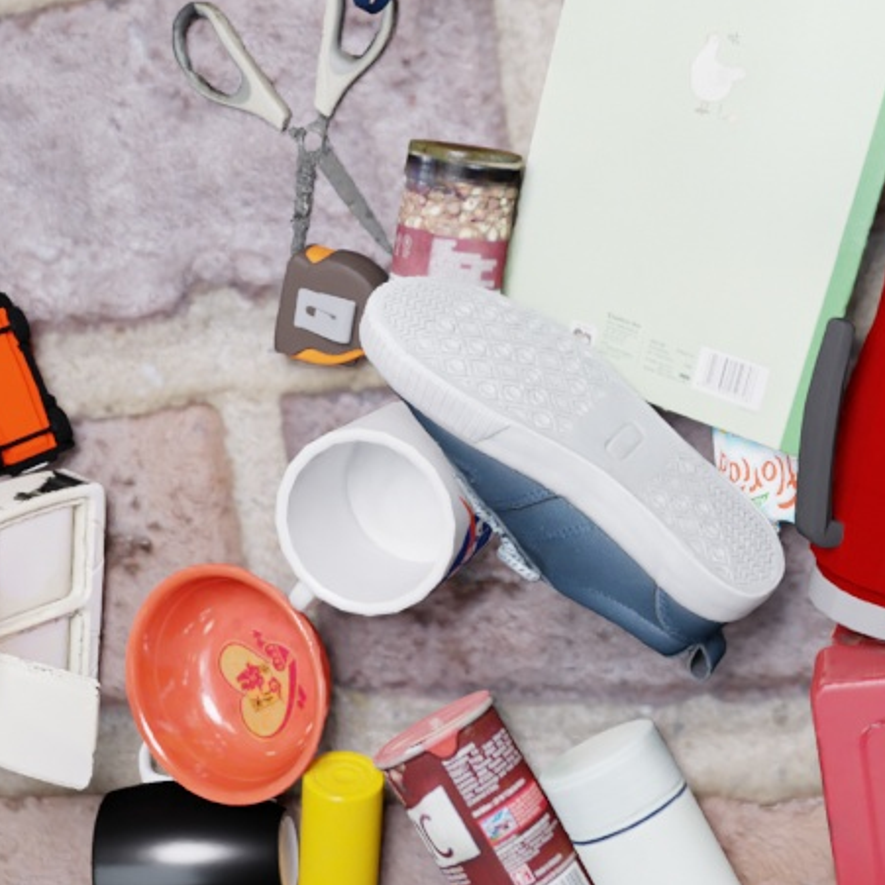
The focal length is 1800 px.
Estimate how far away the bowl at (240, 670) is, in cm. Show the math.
Opposite edges: (225, 564), (225, 805)
Physical size ≈ 13.0 cm
Apparent size = 805 - 564 = 241 px
Depth = focal length × physical size / apparent size = 1800 × 13.0 / 241 = 97.1 cm
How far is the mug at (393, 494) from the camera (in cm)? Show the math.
Opposite edges: (290, 599), (473, 505)
Physical size ≈ 10.3 cm
Apparent size = √((473 - 290)² + (599 - 505)²) = 206 px
Depth = focal length × physical size / apparent size = 1800 × 10.3 / 206 = 90.0 cm
